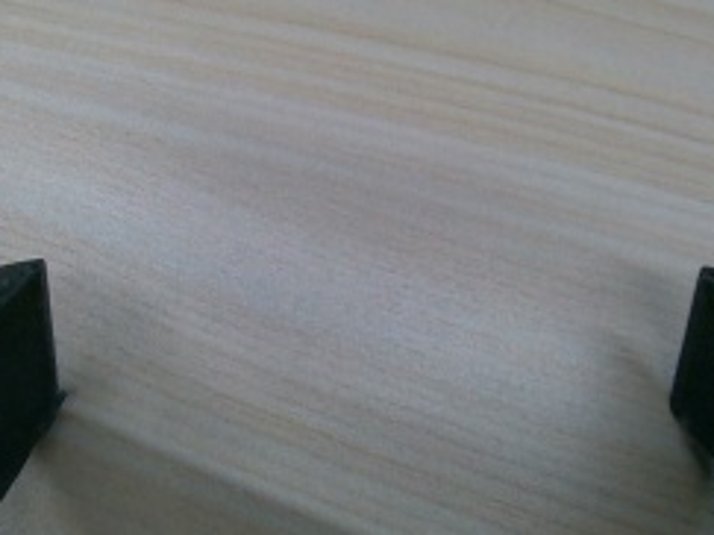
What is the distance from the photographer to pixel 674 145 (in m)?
0.127

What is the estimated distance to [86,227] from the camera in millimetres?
109

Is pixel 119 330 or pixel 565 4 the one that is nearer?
pixel 119 330

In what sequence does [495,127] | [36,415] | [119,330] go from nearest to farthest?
[36,415]
[119,330]
[495,127]

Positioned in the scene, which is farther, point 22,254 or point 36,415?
point 22,254

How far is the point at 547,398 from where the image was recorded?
0.105 metres

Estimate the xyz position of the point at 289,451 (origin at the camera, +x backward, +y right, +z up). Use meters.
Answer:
(-0.098, -0.010, -0.028)

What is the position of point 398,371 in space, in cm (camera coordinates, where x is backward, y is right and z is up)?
(-10.4, 0.6, -1.7)

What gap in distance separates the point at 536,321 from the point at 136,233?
70 millimetres

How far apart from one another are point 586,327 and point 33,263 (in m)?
0.086

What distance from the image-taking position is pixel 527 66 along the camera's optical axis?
0.131m

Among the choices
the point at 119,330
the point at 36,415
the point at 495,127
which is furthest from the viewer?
the point at 495,127

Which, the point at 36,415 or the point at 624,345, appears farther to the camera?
the point at 624,345

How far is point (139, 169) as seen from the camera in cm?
11.4

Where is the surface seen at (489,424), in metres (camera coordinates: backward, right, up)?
(-0.103, 0.020, -0.024)

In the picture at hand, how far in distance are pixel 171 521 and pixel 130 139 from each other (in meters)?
0.068

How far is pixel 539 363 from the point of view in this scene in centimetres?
10.7

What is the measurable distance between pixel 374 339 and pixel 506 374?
22 millimetres

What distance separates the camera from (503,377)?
0.106 metres

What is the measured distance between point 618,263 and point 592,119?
3.0 cm

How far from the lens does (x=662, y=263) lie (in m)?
0.117

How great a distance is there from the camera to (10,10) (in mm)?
126

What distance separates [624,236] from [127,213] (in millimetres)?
89
